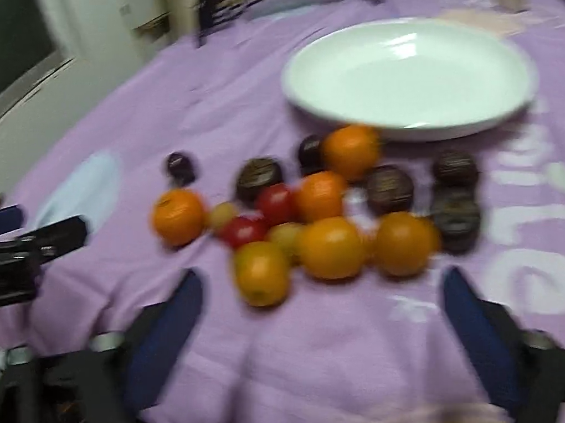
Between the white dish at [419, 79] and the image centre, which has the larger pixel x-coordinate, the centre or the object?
the object
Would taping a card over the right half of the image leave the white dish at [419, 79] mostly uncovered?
no
